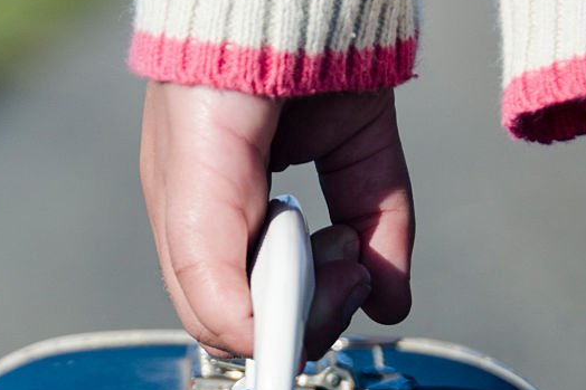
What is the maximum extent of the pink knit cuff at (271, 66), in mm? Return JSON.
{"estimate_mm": 75}

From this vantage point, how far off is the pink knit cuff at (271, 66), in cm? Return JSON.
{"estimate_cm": 59.0}

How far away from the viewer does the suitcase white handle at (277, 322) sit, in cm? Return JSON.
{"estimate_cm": 57.2}

